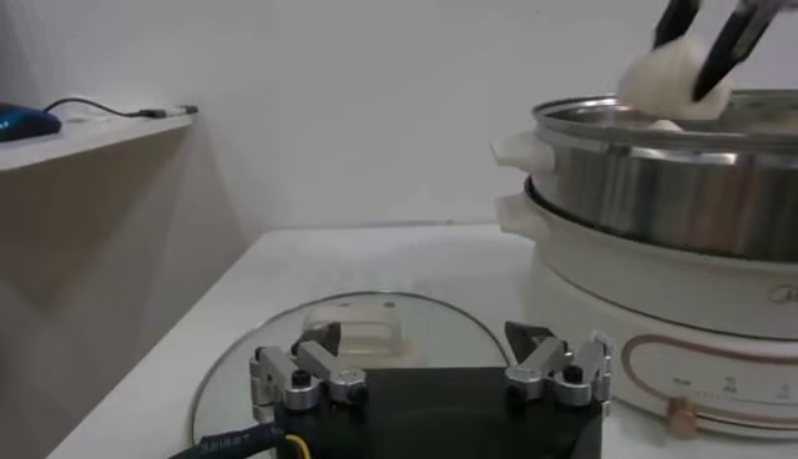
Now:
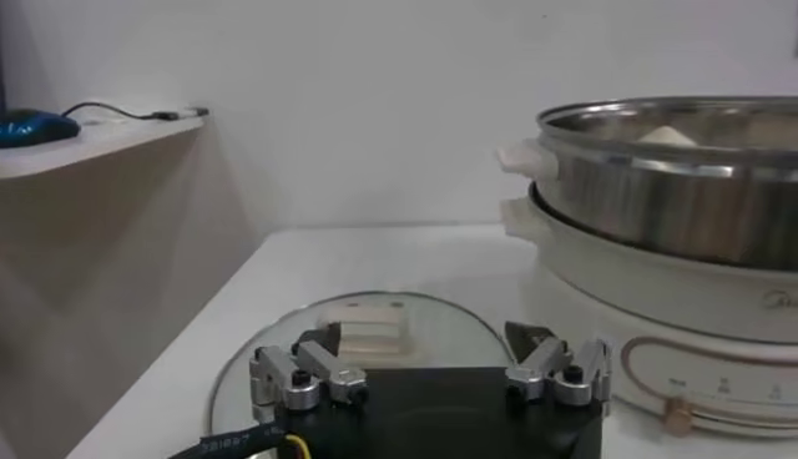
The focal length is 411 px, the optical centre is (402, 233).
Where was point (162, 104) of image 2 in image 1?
[150, 101]
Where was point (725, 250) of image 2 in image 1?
[730, 241]
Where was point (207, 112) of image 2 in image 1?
[196, 110]
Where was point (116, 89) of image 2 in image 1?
[102, 86]
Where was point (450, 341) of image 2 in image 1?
[444, 342]
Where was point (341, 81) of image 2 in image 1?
[332, 78]
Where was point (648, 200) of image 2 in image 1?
[650, 190]
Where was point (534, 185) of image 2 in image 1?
[530, 179]
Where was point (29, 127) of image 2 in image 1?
[6, 122]
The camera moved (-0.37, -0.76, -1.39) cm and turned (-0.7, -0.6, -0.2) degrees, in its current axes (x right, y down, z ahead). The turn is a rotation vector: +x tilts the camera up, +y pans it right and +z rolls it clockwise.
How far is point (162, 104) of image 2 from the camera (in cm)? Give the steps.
Same point in image 1: (150, 101)
Lens distortion: small
Without the rotation = (150, 101) rotated by (0.7, 0.6, 0.2) degrees = (155, 95)
Disparity in y = 95 - 104 = -9 px, too small to triangulate
Estimated depth ~ 67.8 cm
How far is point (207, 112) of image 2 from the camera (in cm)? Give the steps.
Same point in image 1: (196, 110)
Lens distortion: small
Without the rotation = (196, 110) rotated by (0.7, 0.6, 0.2) degrees = (201, 104)
Disparity in y = 104 - 112 = -8 px, too small to triangulate
Estimated depth ~ 67.7 cm
